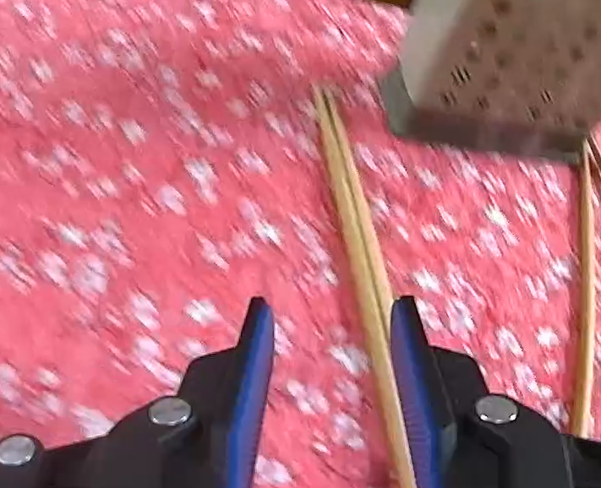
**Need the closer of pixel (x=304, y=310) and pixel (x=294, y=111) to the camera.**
pixel (x=304, y=310)

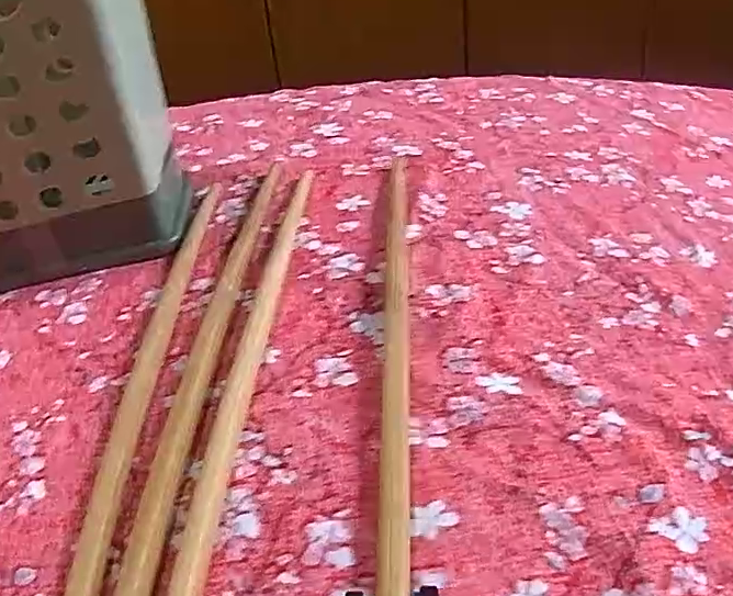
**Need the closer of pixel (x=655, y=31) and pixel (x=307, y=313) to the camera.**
pixel (x=307, y=313)

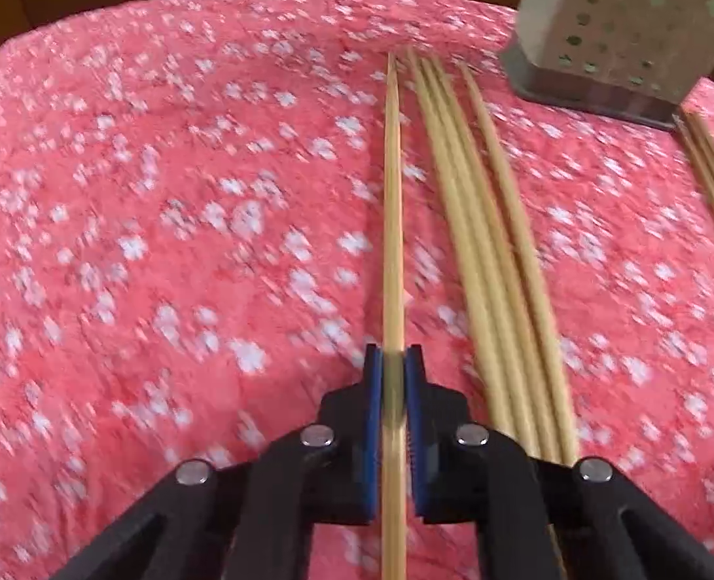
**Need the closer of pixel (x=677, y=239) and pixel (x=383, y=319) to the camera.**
pixel (x=383, y=319)

